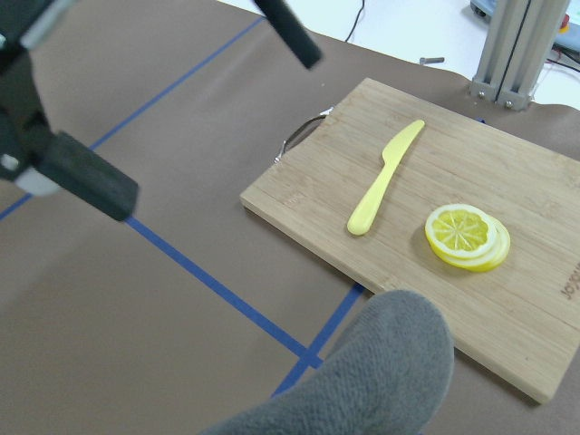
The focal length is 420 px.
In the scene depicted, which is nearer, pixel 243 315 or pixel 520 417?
pixel 520 417

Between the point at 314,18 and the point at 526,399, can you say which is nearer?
the point at 526,399

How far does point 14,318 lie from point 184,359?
177mm

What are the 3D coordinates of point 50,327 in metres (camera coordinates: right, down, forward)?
(-0.221, 0.102, 0.384)

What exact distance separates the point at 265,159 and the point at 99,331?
0.236 m

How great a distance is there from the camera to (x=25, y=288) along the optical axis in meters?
0.410

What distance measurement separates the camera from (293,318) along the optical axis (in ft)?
1.189

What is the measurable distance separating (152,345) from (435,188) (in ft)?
0.966

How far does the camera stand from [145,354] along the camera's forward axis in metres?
0.360

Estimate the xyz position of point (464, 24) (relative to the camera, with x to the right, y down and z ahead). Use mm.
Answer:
(296, -327, 714)

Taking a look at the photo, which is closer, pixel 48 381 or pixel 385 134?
pixel 48 381

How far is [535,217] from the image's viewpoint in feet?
1.216

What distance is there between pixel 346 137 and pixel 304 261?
145 millimetres

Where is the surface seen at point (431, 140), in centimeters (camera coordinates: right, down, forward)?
(14.5, -7.8, 43.1)

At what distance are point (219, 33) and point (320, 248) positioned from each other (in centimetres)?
39.2

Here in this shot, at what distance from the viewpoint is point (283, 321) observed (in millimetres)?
362

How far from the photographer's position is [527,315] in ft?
1.077

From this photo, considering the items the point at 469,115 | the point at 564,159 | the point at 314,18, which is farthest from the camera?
the point at 314,18

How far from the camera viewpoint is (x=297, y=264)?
0.390 m

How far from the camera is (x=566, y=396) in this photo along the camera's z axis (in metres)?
0.307

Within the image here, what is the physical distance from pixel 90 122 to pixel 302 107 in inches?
10.69

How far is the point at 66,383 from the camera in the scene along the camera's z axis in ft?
1.163

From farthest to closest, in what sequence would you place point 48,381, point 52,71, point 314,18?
point 314,18, point 52,71, point 48,381
